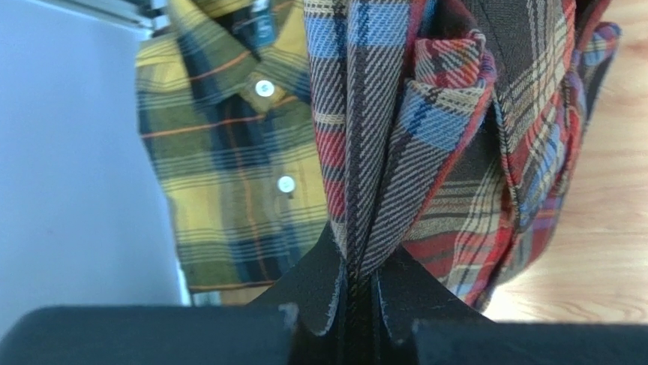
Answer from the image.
- the yellow check shirt at (215, 150) z distance from camera (cm): 39
- range pixel (20, 184) to the yellow check shirt at (215, 150) (cm): 15
- depth of pixel (188, 248) (cm): 42
- pixel (20, 184) camera distance (cm): 38
- farther object (pixel (461, 103) | pixel (186, 119)): pixel (186, 119)
- camera-to-pixel (417, 203) distance (cm): 9
